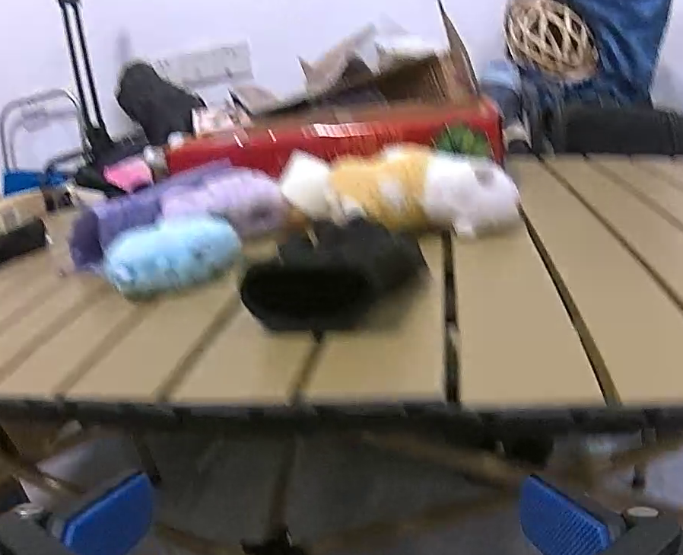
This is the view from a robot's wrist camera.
- Which is the far one, point x=639, y=528 or point x=385, y=215?
- point x=385, y=215
- What's the distance from my viewpoint to point x=36, y=238?
- around 563 mm
- From this vantage point, how far off is point x=133, y=114?
- around 1243 mm
- Depth estimate for point x=112, y=330, please.
- around 310 mm
- Camera distance of point x=182, y=396?
- around 228 mm
- Report the depth value at point x=11, y=48.
- around 1313 mm
